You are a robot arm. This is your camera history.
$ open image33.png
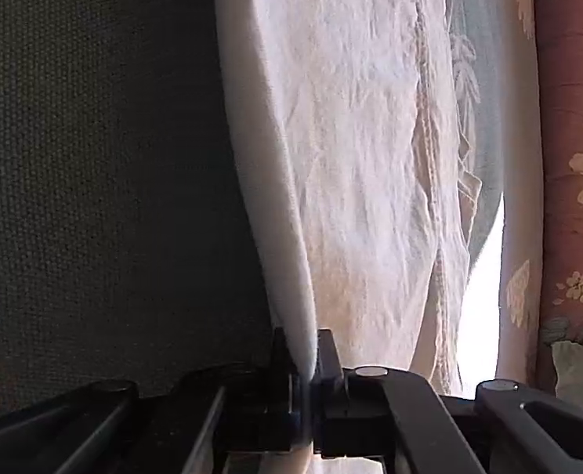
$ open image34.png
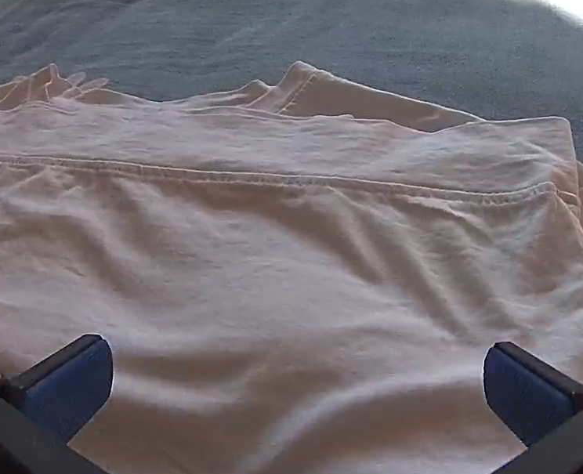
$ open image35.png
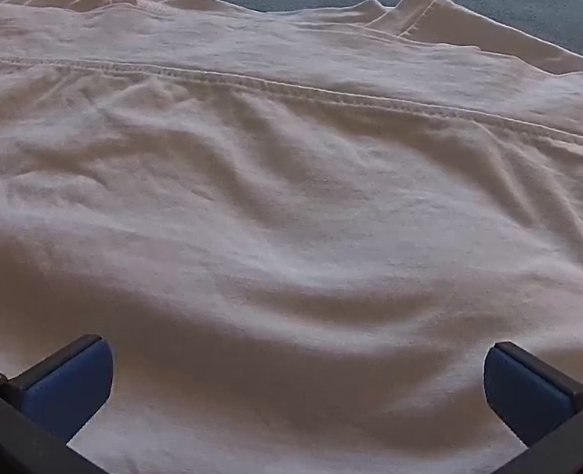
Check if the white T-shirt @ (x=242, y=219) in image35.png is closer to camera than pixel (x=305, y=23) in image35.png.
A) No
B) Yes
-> B) Yes
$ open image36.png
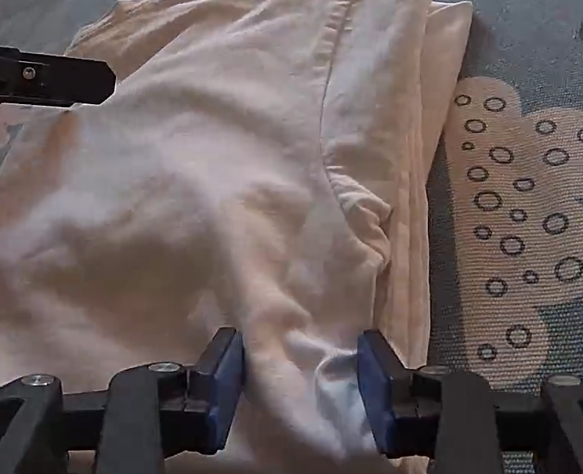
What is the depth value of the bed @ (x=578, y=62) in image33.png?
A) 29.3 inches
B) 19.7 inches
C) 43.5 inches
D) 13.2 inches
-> A) 29.3 inches
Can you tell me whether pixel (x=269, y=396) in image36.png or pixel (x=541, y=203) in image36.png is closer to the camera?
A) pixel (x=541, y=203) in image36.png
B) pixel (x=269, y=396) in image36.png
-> B) pixel (x=269, y=396) in image36.png
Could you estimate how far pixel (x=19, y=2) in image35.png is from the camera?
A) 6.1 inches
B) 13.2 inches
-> B) 13.2 inches
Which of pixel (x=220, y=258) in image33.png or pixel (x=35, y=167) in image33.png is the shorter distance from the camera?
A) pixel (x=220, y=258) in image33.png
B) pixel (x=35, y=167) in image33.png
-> B) pixel (x=35, y=167) in image33.png
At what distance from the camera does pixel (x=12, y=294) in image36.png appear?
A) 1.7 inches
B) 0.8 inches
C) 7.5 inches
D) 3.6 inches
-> C) 7.5 inches
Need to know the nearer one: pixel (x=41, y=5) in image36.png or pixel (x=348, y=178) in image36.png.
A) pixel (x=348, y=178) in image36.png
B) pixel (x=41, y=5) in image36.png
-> A) pixel (x=348, y=178) in image36.png
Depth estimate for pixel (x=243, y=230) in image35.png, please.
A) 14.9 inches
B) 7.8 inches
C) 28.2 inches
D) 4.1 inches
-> B) 7.8 inches
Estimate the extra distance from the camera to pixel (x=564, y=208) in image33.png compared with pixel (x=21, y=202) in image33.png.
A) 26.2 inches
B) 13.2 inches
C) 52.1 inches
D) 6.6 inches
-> A) 26.2 inches
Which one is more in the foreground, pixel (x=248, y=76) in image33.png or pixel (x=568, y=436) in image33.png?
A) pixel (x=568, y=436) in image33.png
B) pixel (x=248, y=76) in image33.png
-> A) pixel (x=568, y=436) in image33.png
